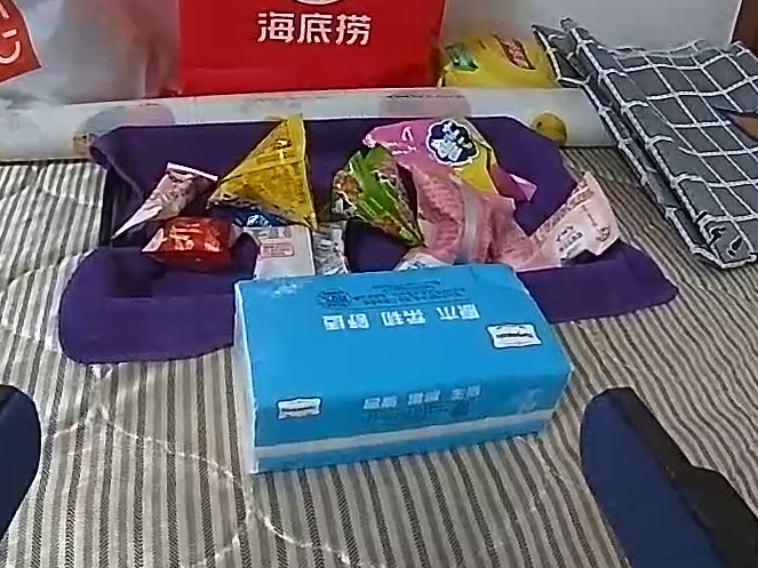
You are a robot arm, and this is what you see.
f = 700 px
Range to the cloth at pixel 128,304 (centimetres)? 36.3 cm.
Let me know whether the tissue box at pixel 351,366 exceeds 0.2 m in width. No.
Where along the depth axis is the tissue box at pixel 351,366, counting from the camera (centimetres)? 30.8 cm.
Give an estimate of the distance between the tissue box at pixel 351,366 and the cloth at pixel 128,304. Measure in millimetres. 129 mm.
